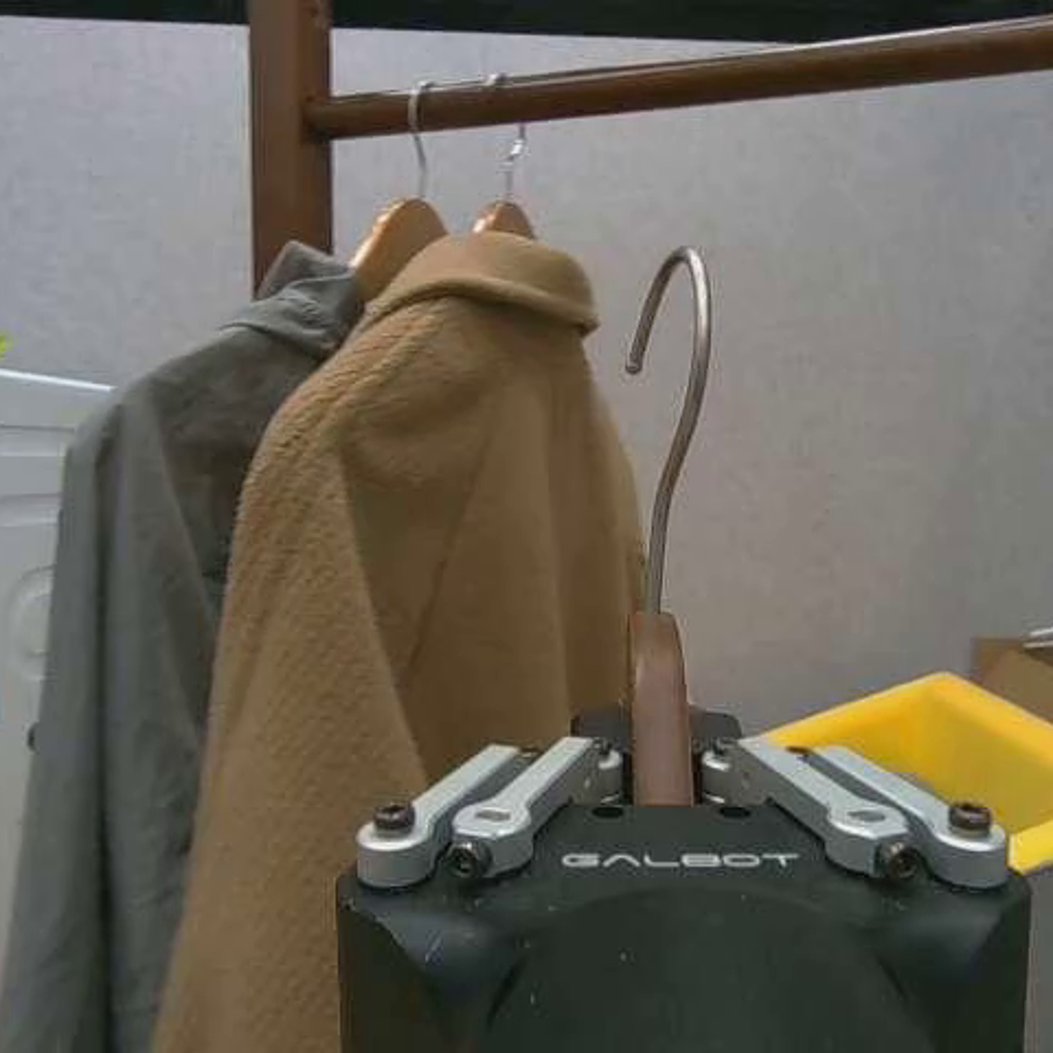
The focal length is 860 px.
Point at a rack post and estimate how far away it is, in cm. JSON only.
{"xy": [303, 38], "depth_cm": 51.3}
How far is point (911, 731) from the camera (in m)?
1.742
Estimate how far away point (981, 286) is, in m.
2.057
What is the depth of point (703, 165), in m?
2.004
